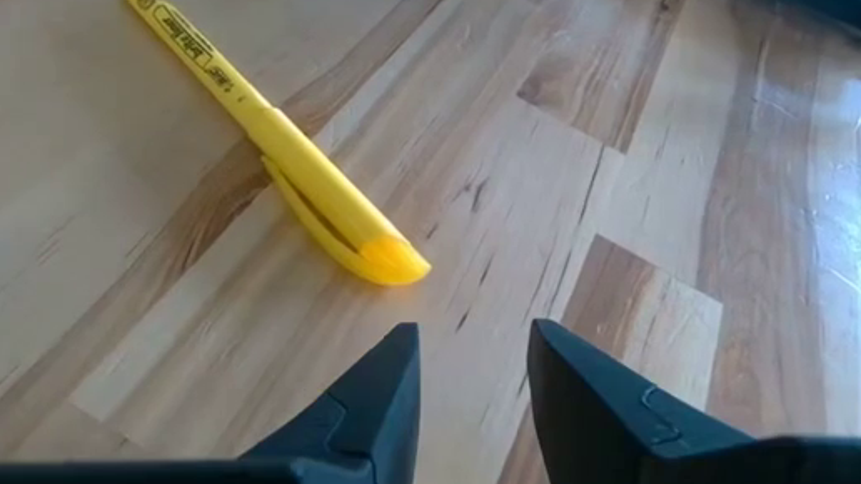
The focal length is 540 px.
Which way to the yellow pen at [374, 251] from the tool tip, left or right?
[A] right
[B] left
B

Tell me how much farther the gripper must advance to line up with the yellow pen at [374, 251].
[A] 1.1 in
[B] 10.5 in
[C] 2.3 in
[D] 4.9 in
A

